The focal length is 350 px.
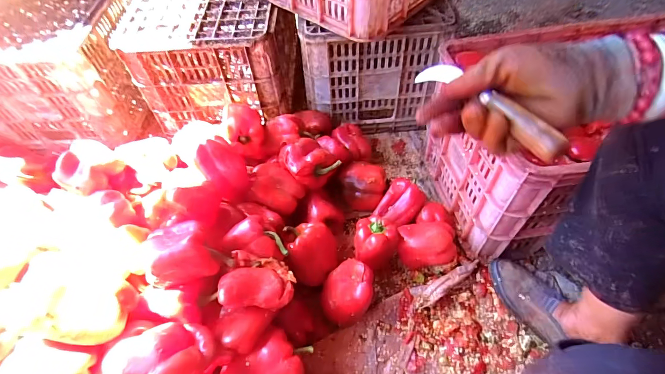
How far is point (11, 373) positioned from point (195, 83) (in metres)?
0.617

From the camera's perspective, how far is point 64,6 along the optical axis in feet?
2.905

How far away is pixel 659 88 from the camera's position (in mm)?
283

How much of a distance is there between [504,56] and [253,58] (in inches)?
22.69

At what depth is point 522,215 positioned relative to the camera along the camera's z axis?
0.565 meters

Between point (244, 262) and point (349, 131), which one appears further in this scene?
point (349, 131)

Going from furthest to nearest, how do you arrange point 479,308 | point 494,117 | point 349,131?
1. point 349,131
2. point 479,308
3. point 494,117

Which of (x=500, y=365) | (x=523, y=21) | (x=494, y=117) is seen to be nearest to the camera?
(x=494, y=117)

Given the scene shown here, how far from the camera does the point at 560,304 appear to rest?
585mm

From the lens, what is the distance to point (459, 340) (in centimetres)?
62.7

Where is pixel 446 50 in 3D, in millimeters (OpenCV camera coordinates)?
(221, -264, 676)

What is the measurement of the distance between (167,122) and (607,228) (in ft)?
3.096

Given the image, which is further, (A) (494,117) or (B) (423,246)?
(B) (423,246)

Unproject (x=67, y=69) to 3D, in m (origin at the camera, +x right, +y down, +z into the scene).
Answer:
(-0.582, -0.260, 0.770)

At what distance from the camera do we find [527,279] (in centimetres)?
65.0

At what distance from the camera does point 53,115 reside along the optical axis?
2.866 ft

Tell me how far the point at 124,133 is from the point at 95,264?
545 mm

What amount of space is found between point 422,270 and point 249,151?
1.498 ft

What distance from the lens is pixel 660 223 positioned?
39.6 centimetres

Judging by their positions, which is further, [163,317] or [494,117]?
[163,317]

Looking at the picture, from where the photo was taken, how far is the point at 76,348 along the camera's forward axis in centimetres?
43.6

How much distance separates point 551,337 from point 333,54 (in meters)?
0.679

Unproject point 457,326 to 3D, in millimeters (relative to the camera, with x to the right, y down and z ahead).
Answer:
(231, 257, 643)
